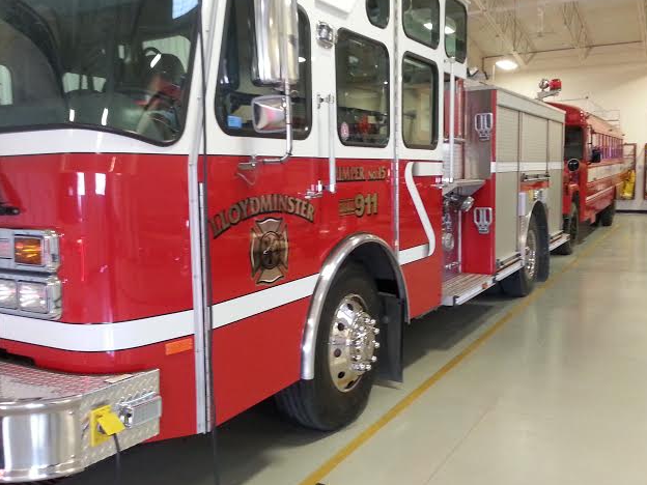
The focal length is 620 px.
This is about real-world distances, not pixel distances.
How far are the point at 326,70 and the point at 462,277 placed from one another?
3.02 metres

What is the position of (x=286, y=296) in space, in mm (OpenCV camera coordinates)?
(-176, 260, 2994)

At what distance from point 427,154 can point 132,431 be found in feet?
9.57

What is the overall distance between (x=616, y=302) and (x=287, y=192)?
5.54 metres

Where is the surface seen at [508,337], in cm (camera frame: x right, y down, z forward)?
(170, 87, 576)

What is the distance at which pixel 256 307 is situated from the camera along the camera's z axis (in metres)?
2.78

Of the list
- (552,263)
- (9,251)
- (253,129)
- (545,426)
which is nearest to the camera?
(9,251)

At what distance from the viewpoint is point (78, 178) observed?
211 centimetres

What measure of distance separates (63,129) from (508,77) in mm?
21690

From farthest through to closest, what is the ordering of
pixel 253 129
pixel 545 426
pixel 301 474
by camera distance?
pixel 545 426
pixel 301 474
pixel 253 129

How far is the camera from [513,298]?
7417mm

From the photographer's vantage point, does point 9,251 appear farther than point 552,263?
No

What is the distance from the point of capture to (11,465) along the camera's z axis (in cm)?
197

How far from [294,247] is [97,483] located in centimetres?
158

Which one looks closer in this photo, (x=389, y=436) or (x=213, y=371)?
(x=213, y=371)

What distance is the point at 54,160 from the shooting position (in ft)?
7.10

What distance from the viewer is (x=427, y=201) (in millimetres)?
4444

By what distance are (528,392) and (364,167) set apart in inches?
81.4

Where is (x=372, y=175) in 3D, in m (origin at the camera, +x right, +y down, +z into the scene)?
(0.29, -0.40, 3.71)

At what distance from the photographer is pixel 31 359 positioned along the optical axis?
2373 millimetres

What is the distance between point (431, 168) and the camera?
4.48 metres

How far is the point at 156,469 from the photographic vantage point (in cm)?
333
